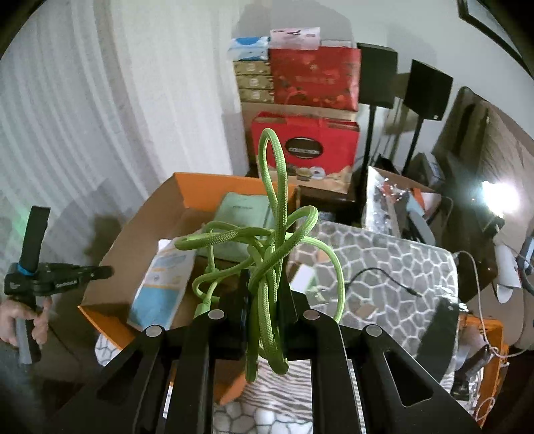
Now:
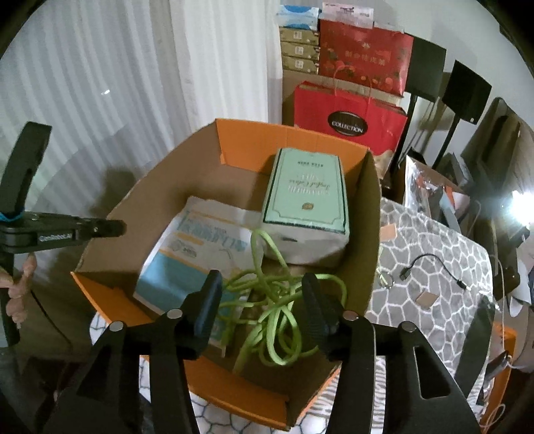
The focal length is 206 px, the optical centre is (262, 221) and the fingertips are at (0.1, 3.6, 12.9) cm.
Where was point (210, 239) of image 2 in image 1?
[182, 272]
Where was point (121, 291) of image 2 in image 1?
[116, 319]
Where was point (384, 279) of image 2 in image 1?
[321, 296]
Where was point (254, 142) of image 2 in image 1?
[207, 189]
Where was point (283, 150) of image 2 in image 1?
[228, 194]
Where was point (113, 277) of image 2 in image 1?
[110, 308]
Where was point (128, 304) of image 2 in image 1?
[123, 328]
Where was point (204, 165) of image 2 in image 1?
[171, 210]
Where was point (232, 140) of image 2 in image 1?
[190, 189]
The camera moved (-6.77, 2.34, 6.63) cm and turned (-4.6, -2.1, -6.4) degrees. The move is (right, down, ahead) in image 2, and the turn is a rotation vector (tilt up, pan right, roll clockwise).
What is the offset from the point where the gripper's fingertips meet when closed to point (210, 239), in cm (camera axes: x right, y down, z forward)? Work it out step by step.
Same point in image 1: (182, 272)
Lens distortion: too large to triangulate
Depth ≈ 25.8 cm
Right of the camera ≈ -6.7 cm
Down from the camera ≈ 2.3 cm
Offset = (right, down, depth) - fingertips = (-6.7, 2.3, 25.8) - (0.1, 3.6, 12.9) = (-6.8, -1.3, 12.9) cm
Between the fingers? no
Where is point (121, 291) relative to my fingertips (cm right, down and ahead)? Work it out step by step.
Same point in image 1: (116, 319)
Lens distortion: too large to triangulate
Depth ≈ 20.8 cm
Right of the camera ≈ -18.2 cm
Down from the camera ≈ 9.1 cm
Offset = (right, down, depth) - fingertips = (-18.2, 9.1, 20.8) - (0.1, 3.6, 12.9) = (-18.3, 5.5, 7.9) cm
Between the fingers? no
